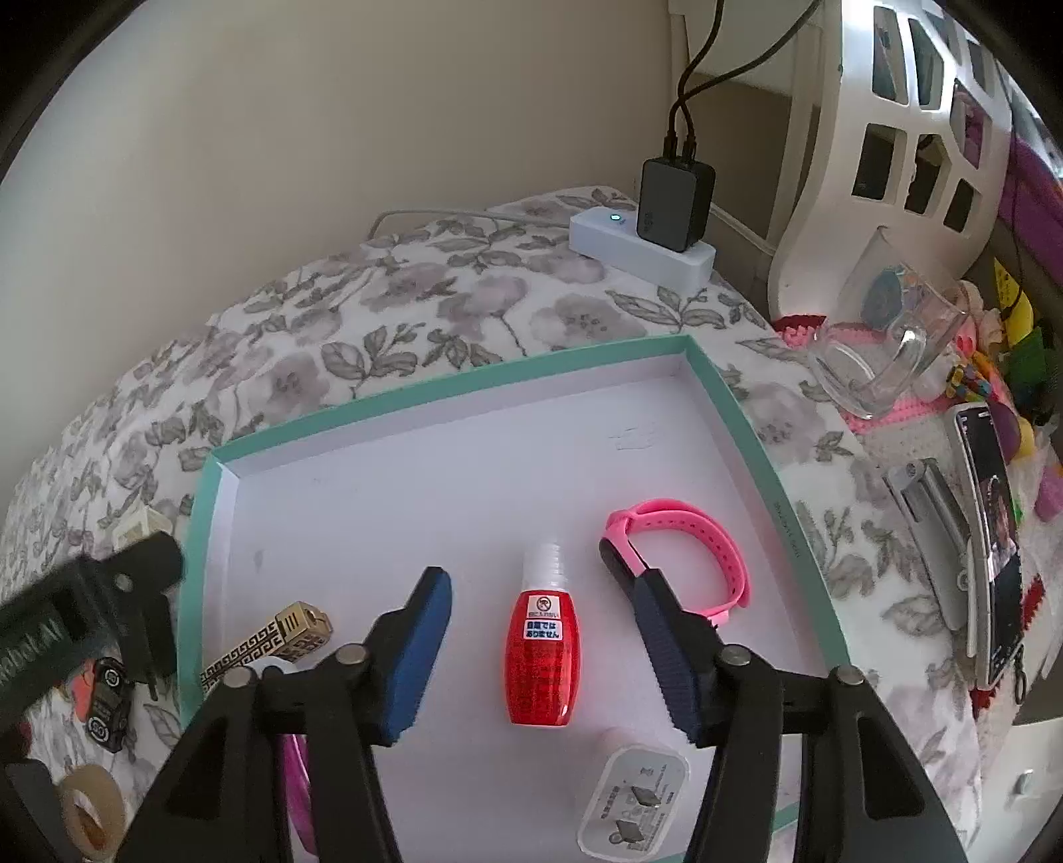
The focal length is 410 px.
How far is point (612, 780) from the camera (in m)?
0.094
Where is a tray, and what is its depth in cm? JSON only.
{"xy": [330, 510], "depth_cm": 19.6}
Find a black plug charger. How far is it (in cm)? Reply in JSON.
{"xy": [677, 187], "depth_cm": 21.3}
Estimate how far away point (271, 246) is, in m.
0.343
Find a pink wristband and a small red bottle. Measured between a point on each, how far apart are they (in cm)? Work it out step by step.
Pink wristband: pixel (662, 514), depth ≈ 16.5 cm
Small red bottle: pixel (544, 627), depth ≈ 14.0 cm
Difference in the image plane ≈ 6.3 cm
Depth difference = 16.5 - 14.0 = 2.5 cm
Total distance = √(difference in the image plane² + depth difference²) = √(6.3² + 2.5²) = 6.8 cm
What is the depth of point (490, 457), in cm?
20.5
